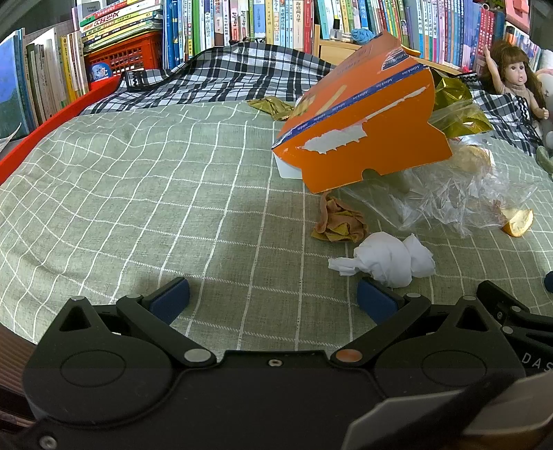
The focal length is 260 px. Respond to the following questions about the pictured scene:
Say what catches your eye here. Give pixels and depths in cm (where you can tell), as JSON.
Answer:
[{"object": "plaid blanket", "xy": [221, 80]}, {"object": "green checked bedspread", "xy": [138, 193], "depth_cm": 21.6}, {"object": "gold wrapper", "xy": [272, 105], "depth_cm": 30.2}, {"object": "crumpled clear plastic bag", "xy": [442, 204]}, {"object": "torn orange carton", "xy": [363, 138], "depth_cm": 14.8}, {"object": "brown crumpled wrapper", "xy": [340, 221], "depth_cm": 17.8}]

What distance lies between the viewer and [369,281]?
0.131 m

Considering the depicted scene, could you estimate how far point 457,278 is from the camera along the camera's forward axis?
0.153 meters

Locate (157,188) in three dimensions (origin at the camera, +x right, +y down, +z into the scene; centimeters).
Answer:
(-10.8, -2.8, 22.0)

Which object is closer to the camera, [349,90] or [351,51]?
[349,90]

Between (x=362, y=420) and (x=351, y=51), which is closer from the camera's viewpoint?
(x=362, y=420)

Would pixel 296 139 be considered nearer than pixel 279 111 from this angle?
Yes

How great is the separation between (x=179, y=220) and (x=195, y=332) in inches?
3.62

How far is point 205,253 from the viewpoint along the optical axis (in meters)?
0.172

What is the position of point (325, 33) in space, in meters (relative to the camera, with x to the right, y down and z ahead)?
(0.120, -0.438, 0.488)

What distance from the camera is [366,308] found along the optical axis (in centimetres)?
12.8

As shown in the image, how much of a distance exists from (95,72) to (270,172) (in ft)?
2.112

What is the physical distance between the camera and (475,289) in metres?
0.144

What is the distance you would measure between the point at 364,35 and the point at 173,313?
0.638m

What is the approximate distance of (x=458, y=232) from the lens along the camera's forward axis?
0.184 metres

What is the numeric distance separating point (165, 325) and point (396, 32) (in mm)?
731

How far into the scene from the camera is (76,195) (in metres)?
0.214

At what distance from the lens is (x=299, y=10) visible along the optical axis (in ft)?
1.448
